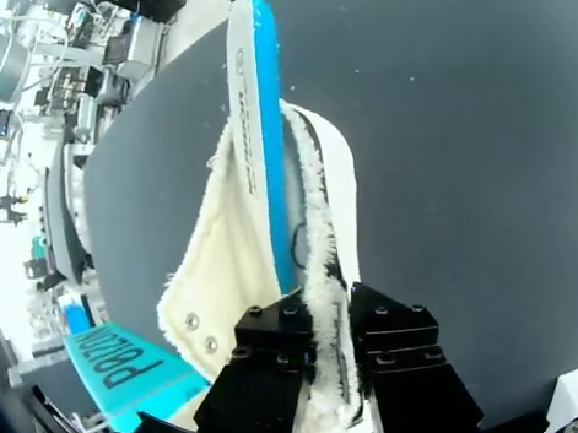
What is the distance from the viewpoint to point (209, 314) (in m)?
0.129

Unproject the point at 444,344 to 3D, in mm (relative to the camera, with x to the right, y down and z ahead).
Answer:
(102, 92, 140)

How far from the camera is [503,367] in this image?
117 mm

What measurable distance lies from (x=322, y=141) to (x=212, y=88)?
16.7cm

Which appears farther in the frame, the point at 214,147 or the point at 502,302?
the point at 214,147

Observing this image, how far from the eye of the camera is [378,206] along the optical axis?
6.04 inches

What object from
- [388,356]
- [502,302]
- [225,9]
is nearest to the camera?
[388,356]

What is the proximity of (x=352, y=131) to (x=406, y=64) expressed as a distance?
59mm

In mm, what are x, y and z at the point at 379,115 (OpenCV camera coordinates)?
(55, -63, 146)

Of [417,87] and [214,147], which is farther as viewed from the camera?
[214,147]

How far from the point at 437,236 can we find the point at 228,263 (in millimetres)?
121

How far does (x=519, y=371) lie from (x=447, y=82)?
0.713ft

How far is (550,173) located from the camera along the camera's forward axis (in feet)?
0.306

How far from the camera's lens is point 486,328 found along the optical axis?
125 millimetres

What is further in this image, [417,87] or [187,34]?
[187,34]

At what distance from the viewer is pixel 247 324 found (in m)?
0.081

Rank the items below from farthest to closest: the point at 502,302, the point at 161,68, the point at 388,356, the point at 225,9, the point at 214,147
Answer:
the point at 161,68, the point at 225,9, the point at 214,147, the point at 502,302, the point at 388,356

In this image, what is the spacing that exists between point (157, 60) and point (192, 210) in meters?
1.893

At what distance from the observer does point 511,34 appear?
0.292 ft

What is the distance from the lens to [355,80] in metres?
0.151

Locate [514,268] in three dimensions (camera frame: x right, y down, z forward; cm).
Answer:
(13.6, 3.6, 11.3)

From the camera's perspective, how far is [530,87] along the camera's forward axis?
91mm

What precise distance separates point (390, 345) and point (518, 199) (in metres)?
0.118
